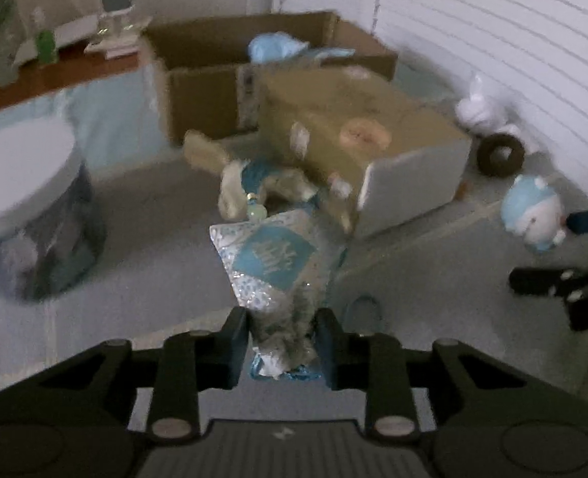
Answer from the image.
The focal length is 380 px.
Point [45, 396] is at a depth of 6.2 centimetres.
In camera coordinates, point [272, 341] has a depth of 13.0 centimetres.
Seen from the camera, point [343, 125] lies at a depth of 21.7 centimetres.
